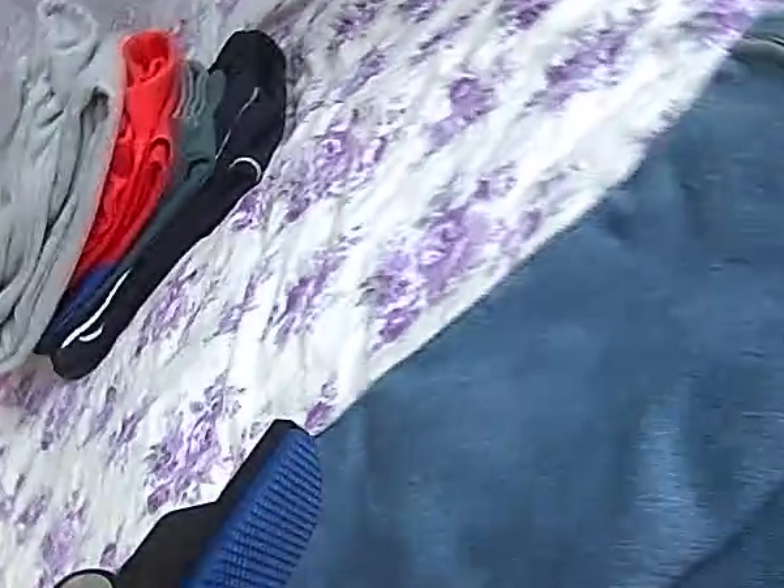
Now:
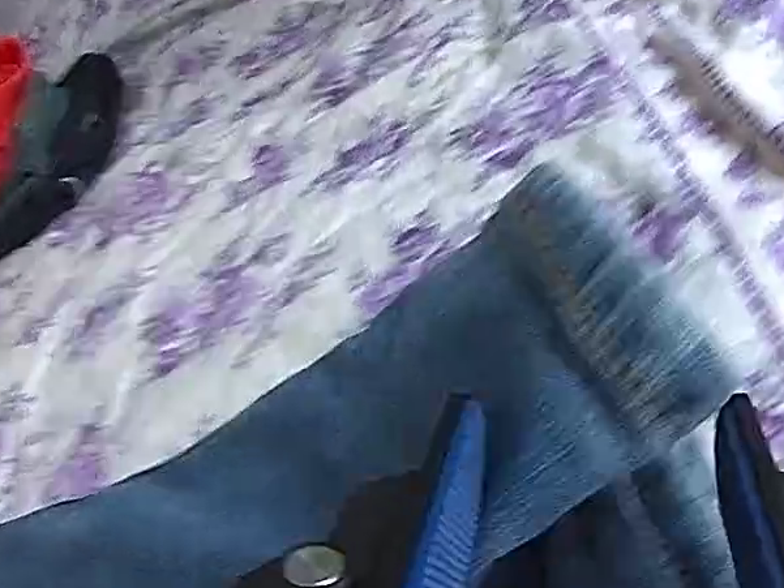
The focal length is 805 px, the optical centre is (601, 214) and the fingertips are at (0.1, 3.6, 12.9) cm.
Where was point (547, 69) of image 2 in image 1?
out of view
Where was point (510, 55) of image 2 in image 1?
out of view
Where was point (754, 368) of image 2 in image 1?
out of view
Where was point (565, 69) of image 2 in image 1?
out of view
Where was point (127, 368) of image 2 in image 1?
[350, 336]
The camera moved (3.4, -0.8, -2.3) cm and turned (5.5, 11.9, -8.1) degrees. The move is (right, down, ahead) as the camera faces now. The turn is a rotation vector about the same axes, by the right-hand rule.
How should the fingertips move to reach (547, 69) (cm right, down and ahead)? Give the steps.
Match in image 1: out of view, so can't triangulate
Estimated depth ≈ 33.2 cm
Right of the camera = (x - centre x) · depth / focal length = (547 - 601) · 33.2 / 805 = -2.2 cm
Down from the camera = (y - centre y) · depth / focal length = (69 - 214) · 33.2 / 805 = -6.0 cm
Offset = (right, down, depth) - fingertips = (-2.2, -6.0, 33.2) - (0.1, 3.6, 12.9) = (-2.3, -9.6, 20.3) cm
Would the fingertips close on that exact spot? no
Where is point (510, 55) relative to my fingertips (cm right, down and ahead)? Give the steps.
Match in image 1: out of view, so can't triangulate
Estimated depth ≈ 35.7 cm
Right of the camera ≈ -4.1 cm
Down from the camera ≈ -7.2 cm
Offset = (right, down, depth) - fingertips = (-4.1, -7.2, 35.7) - (0.1, 3.6, 12.9) = (-4.2, -10.8, 22.8) cm
Would the fingertips close on that exact spot? no
